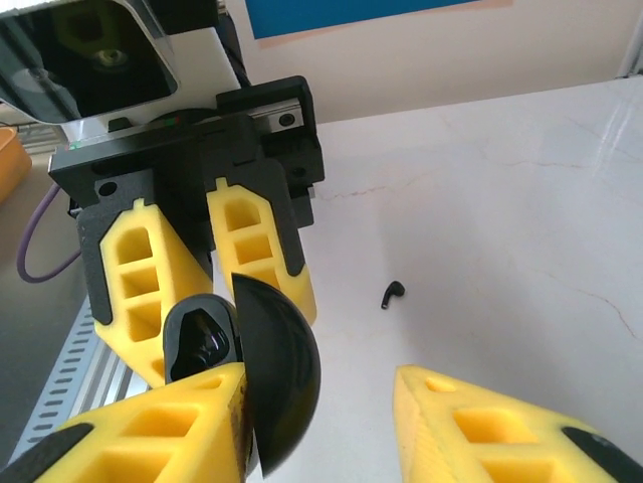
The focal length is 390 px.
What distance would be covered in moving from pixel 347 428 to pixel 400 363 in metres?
0.07

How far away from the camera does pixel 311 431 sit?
31.9cm

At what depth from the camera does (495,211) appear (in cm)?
46.1

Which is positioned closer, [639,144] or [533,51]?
[639,144]

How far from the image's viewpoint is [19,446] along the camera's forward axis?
346mm

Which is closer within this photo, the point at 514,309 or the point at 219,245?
the point at 219,245

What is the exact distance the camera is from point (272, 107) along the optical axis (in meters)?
0.14

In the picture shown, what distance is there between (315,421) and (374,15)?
58.6cm

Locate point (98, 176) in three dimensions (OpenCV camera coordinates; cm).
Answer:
(-7.7, -2.2, 13.8)

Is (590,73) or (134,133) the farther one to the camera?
(590,73)

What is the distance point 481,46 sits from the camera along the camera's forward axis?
2.146 feet

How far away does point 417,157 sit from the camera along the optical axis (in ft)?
1.83

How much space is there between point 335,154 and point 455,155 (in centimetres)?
17.2

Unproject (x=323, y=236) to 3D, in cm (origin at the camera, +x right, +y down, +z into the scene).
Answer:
(0.6, -0.4, 47.4)

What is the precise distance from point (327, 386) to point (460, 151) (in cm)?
38.0

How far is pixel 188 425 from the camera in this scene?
0.07 metres

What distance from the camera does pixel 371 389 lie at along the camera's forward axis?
1.099ft

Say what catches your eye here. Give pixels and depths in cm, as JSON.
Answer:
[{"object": "tabletop", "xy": [522, 181], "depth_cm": 49.1}]
